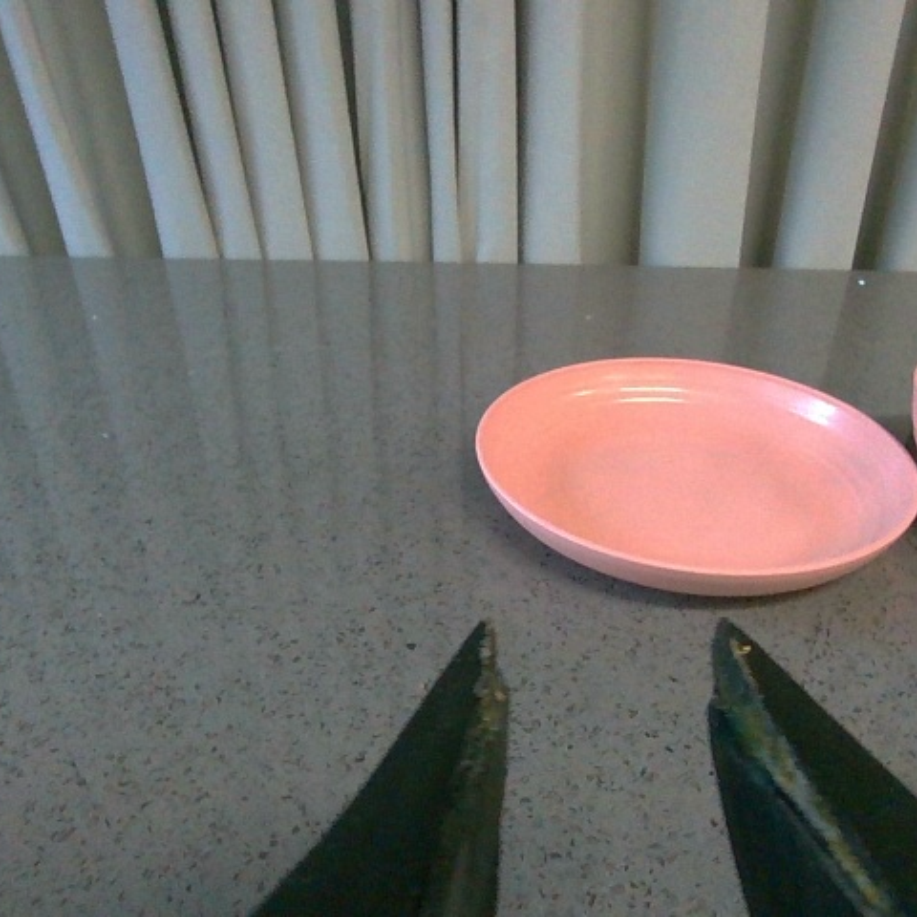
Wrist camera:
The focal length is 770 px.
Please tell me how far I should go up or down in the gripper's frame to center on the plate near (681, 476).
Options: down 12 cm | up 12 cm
down 12 cm
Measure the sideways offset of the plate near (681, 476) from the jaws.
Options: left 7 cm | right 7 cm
right 7 cm
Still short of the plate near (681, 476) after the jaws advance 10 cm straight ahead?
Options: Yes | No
Yes
